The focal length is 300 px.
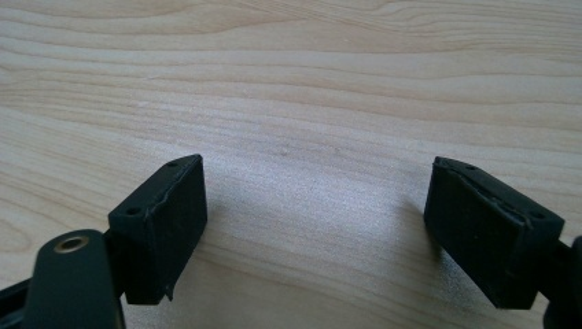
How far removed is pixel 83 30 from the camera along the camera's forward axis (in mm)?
147

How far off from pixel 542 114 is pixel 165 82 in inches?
6.37

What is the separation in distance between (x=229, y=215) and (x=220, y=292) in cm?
2.5

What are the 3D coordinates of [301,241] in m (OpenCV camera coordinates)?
(0.004, 0.026, 0.099)

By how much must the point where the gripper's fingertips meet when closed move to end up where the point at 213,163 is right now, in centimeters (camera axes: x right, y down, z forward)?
(-3.8, -0.7, 0.0)

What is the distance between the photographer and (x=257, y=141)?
0.384ft

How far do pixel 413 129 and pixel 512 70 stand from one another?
6.2 centimetres

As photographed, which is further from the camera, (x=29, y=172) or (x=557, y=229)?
(x=29, y=172)

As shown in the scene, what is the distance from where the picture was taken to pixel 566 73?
0.443ft

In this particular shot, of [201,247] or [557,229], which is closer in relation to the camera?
[557,229]

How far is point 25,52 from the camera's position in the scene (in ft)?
0.459

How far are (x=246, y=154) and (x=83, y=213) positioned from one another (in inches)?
2.37

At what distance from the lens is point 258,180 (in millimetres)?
109

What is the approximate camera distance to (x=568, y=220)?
0.103 m

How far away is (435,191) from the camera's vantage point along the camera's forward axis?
0.278 ft

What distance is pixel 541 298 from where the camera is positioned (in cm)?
8.0

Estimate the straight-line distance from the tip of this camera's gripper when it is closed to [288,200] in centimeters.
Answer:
1.3

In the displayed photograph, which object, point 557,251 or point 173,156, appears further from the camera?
point 173,156

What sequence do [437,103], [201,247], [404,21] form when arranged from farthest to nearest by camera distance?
[404,21]
[437,103]
[201,247]

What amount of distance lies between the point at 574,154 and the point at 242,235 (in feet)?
0.428

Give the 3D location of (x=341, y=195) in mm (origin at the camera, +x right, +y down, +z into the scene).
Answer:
(18, 11, 107)

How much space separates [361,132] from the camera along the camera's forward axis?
0.392ft

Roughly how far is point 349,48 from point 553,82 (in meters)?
0.092

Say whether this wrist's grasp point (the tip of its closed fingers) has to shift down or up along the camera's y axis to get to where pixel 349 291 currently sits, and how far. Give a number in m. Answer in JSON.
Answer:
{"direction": "down", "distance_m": 0.033}

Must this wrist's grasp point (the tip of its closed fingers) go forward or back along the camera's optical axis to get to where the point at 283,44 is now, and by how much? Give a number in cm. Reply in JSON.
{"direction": "forward", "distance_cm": 3.0}

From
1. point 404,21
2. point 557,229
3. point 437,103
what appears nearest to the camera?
point 557,229

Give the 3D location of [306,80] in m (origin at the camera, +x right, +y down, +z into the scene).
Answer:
(0.007, -0.037, 0.132)
